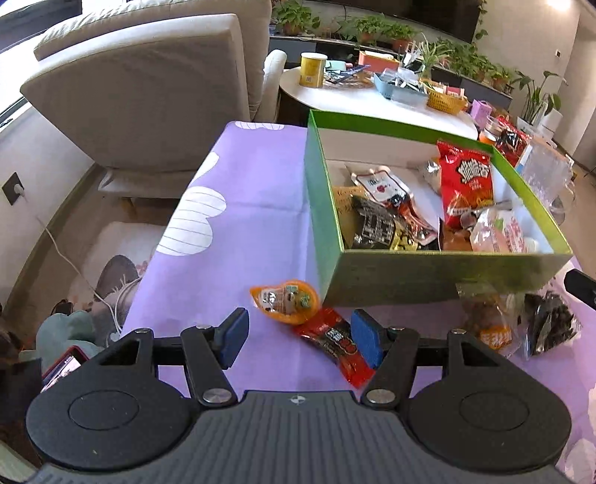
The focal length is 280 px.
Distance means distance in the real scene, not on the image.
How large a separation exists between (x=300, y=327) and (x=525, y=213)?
307 mm

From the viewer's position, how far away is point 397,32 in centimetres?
166.4

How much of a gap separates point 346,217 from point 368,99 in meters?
0.737

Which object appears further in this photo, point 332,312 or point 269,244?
point 269,244

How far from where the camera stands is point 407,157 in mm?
332

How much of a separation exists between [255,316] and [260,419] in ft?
0.481

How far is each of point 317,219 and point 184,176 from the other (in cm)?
70.7

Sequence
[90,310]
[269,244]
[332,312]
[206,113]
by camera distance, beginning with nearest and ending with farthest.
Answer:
1. [332,312]
2. [269,244]
3. [206,113]
4. [90,310]

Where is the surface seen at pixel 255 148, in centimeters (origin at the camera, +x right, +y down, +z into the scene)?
(-5.5, -13.1, 33.9)

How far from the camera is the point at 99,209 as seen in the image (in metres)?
0.935

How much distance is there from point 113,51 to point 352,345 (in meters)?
0.566

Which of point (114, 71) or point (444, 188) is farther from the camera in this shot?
point (114, 71)

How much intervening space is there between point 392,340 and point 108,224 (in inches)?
43.52

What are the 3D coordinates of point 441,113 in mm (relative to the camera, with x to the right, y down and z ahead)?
(515, -494, 824)

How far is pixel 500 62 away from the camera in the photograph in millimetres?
1700

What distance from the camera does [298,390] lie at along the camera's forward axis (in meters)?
0.165

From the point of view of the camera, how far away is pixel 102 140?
57.7cm

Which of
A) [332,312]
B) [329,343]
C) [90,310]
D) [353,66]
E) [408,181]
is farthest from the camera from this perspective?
[353,66]

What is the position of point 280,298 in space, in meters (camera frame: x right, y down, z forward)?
(-0.012, 0.033, 0.193)

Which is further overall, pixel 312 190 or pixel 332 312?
pixel 312 190

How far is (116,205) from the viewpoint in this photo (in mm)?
952

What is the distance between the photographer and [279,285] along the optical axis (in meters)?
0.205

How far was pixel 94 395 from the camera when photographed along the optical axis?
0.160ft
